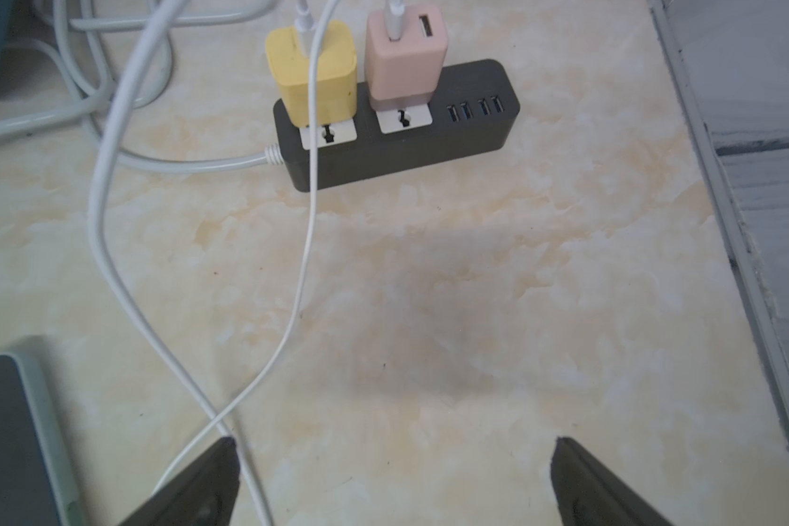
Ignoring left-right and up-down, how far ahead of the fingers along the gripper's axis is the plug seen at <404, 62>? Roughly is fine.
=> 12 centimetres along the approach axis.
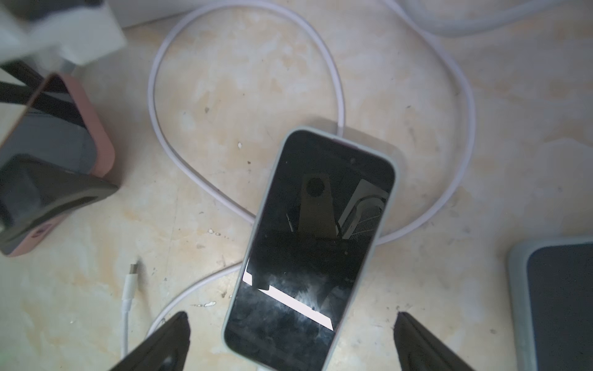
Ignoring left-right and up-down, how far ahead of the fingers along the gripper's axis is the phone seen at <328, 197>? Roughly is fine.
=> 5 centimetres along the approach axis.
